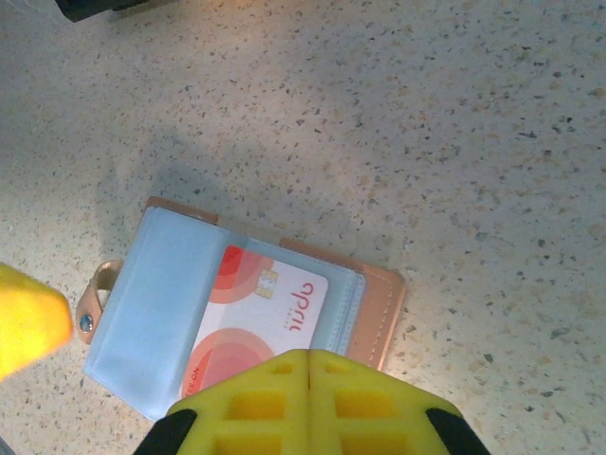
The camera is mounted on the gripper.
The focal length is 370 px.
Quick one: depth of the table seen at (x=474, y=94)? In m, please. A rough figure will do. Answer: 0.14
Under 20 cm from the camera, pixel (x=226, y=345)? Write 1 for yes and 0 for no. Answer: 1
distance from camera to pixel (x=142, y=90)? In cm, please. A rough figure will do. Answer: 26
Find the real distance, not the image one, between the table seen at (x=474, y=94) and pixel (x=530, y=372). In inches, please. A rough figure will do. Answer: 4
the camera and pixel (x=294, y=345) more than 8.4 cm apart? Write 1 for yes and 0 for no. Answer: 1
